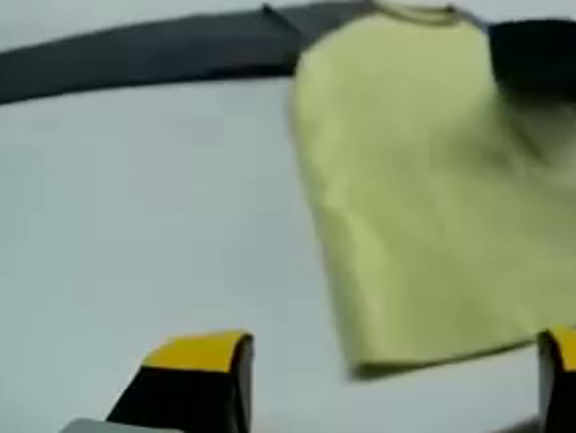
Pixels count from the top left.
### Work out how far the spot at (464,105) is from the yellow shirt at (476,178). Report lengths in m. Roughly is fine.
0.09

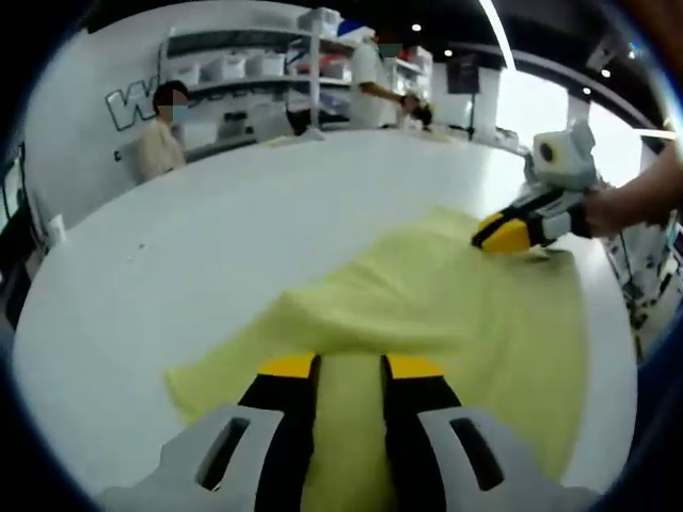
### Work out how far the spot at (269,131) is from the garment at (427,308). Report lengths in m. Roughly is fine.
1.68

